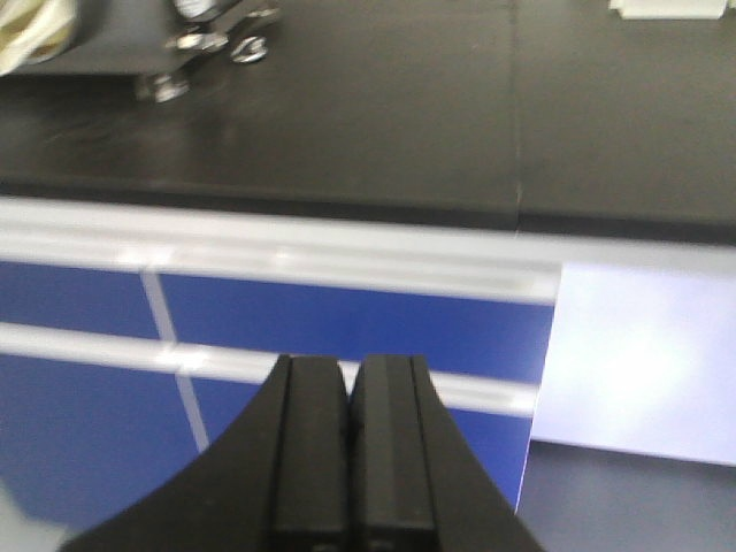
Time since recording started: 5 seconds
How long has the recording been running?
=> 5 seconds
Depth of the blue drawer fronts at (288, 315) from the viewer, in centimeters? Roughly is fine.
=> 58cm
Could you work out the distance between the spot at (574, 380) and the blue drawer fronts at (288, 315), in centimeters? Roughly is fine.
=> 80cm
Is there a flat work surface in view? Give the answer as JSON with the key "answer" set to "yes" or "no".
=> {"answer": "yes"}
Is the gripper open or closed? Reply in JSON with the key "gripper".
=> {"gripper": "closed"}
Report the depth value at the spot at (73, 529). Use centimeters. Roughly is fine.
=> 109cm
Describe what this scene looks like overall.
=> A dark countertop runs across the upper part of the view, with a few blurry items at its top left and something white at its top right edge. Below it are cabinet fronts with pale trim, and the dark fingers of a gripper reach up from the bottom of the photo.
